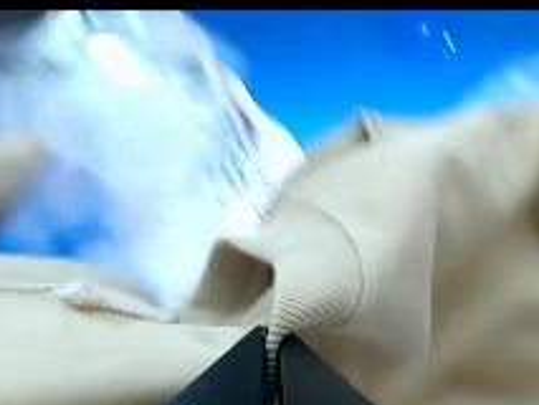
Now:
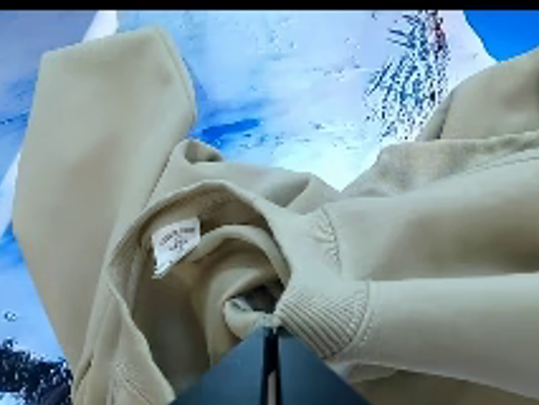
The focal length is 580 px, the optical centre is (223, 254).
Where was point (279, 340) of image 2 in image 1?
on the gripper
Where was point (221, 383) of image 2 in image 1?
on the gripper
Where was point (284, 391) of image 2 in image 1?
on the gripper
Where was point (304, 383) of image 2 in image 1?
on the gripper
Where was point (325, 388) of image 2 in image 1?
on the gripper
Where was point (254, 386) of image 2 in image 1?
on the gripper
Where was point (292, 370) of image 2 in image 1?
on the gripper
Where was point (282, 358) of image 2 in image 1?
on the gripper
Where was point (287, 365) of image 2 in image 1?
on the gripper
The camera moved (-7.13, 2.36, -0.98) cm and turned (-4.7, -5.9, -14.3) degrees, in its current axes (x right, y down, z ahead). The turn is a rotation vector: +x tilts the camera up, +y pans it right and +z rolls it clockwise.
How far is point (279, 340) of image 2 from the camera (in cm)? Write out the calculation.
In image 1: it moves with the camera, so can't triangulate
Estimated depth ≈ 15.2 cm
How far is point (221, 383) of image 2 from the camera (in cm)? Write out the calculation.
In image 1: it moves with the camera, so can't triangulate
Estimated depth ≈ 12.5 cm
